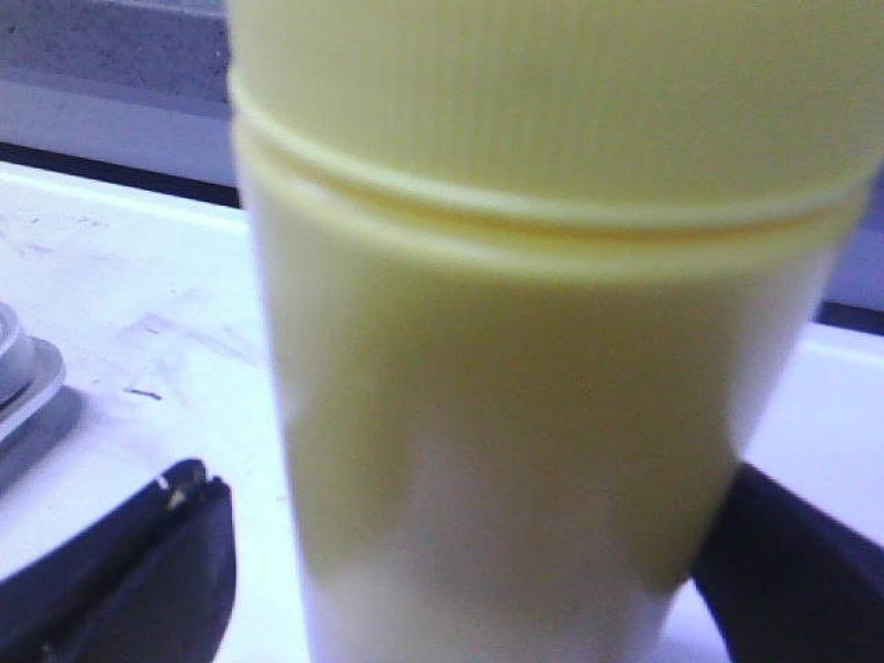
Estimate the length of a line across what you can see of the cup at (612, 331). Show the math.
True size ≈ 7.2 cm
Edge pixels: (271, 331), (797, 331)
Size in pixels = 797 - 271 = 526 px
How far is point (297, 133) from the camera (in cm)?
8.5
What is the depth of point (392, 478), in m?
0.084
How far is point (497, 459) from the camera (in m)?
0.077
